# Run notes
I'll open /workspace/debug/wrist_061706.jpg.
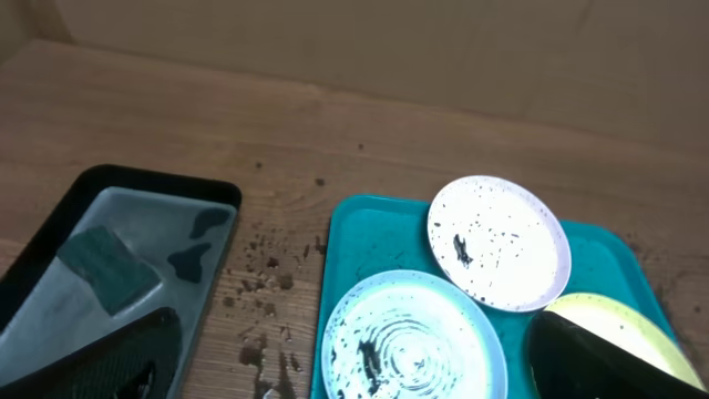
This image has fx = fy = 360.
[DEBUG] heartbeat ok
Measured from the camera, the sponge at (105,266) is thirty-six centimetres away.
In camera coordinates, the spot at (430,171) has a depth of fifty-five centimetres.
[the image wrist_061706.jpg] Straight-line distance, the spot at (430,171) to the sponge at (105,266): forty-three centimetres.
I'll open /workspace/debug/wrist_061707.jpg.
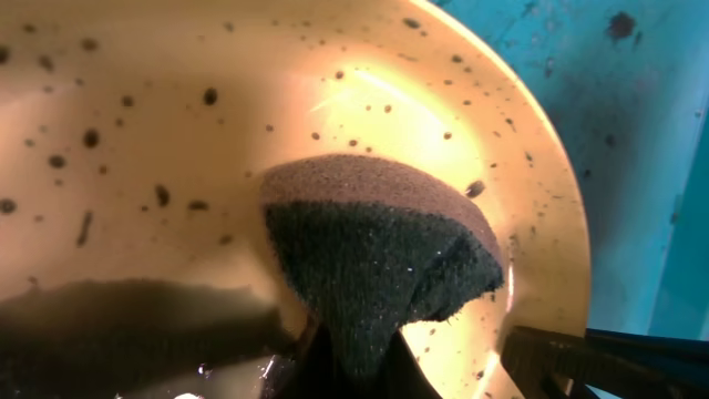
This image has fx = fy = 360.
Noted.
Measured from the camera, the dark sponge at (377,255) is seven centimetres away.
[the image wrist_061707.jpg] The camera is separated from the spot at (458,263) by eight centimetres.
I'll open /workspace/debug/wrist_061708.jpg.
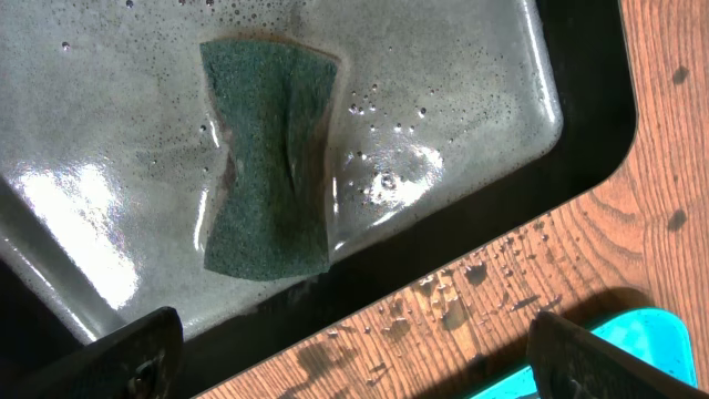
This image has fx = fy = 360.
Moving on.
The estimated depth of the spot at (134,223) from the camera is sixteen centimetres.
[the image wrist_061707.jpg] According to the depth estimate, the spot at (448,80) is eight centimetres from the camera.
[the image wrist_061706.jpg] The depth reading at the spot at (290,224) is forty-six centimetres.
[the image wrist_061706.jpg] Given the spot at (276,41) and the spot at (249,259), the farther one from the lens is the spot at (276,41).
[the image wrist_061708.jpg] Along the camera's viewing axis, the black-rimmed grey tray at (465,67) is seventeen centimetres out.
